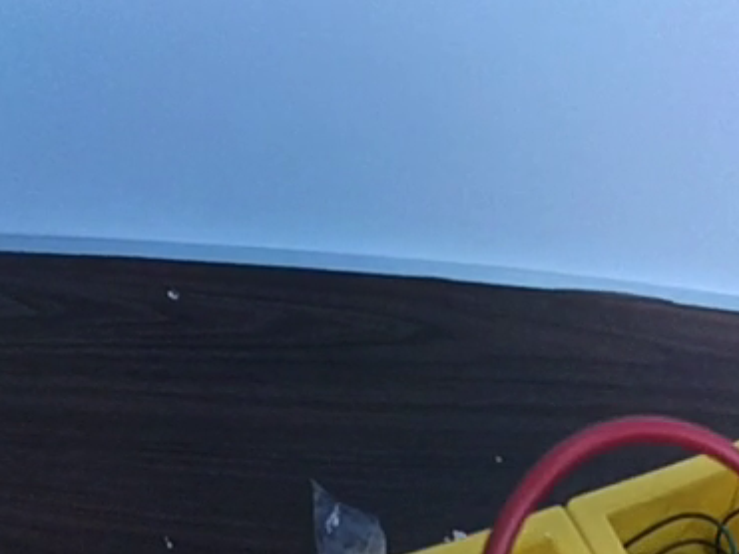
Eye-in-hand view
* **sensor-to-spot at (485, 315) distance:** 15 in
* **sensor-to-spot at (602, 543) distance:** 7 in
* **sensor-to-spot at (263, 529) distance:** 11 in
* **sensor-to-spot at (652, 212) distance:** 16 in
